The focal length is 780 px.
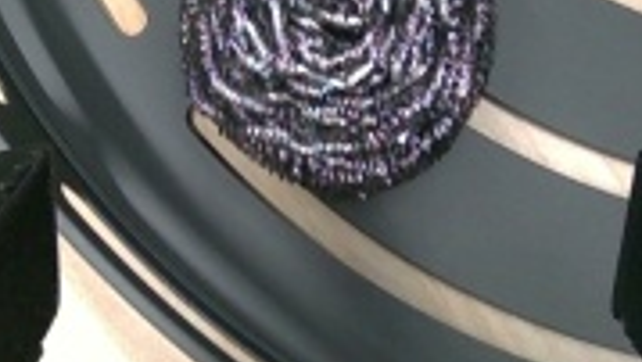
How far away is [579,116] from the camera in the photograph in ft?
0.586

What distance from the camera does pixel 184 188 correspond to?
173 millimetres

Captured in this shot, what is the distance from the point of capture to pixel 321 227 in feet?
0.578

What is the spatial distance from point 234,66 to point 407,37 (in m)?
0.031

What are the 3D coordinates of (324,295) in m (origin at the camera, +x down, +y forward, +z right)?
(0.025, 0.175, 0.000)

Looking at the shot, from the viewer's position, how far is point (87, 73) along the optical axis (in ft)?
0.563

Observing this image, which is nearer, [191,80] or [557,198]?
[191,80]

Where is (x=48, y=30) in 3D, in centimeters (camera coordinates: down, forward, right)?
(-3.4, 17.0, -6.2)

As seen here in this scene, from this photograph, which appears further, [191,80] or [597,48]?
[597,48]

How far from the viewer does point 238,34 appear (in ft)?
0.449

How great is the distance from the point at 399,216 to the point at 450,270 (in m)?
0.016

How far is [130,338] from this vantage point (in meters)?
0.174

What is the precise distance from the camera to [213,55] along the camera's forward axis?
0.138 m

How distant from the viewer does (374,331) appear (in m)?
0.176

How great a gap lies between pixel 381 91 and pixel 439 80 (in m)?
0.011

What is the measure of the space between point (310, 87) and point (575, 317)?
8.5 cm

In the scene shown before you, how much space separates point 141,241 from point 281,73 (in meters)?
0.056

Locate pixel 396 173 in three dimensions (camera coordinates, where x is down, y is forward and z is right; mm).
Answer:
(-2, 143, 13)

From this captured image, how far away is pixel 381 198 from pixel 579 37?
5.7 centimetres

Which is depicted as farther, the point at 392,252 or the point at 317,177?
the point at 392,252

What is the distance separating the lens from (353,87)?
13.8cm
